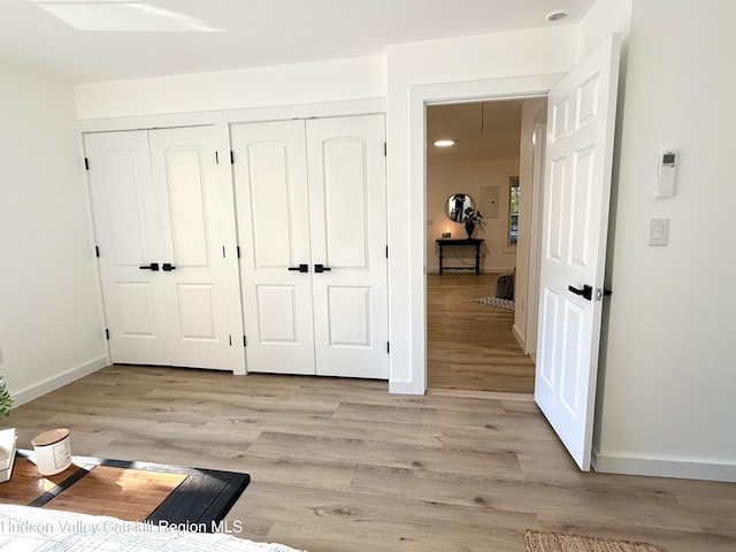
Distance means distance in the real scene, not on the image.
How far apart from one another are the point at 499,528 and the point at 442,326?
10.4 ft

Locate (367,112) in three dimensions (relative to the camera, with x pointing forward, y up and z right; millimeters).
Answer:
(2791, 1188, -4)

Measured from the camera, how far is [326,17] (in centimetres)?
217

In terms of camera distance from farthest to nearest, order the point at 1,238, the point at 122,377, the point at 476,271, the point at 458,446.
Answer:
the point at 476,271 > the point at 122,377 > the point at 1,238 > the point at 458,446

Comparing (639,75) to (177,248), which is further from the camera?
(177,248)

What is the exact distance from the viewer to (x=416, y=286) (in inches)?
108

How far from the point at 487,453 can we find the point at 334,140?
2.33m

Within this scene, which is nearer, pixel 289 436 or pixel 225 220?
pixel 289 436

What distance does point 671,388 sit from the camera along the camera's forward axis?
1860 mm

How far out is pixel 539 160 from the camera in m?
3.40

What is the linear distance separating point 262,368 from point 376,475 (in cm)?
166

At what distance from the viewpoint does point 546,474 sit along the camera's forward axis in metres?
1.95

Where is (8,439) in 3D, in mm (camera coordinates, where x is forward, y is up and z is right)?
(1198, -510, -1119)

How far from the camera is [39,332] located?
297 cm

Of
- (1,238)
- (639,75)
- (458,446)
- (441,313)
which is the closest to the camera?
(639,75)

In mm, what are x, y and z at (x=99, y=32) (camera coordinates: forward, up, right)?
(2273, 1436, -1586)

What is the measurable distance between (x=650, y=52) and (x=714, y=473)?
1996 millimetres

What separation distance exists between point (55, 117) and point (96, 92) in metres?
0.37

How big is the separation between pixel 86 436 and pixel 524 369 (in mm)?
3233

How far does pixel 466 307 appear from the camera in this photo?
5652 mm

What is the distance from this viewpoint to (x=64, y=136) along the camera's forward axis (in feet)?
10.3

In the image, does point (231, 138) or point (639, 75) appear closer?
point (639, 75)

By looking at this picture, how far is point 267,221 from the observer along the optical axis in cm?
309
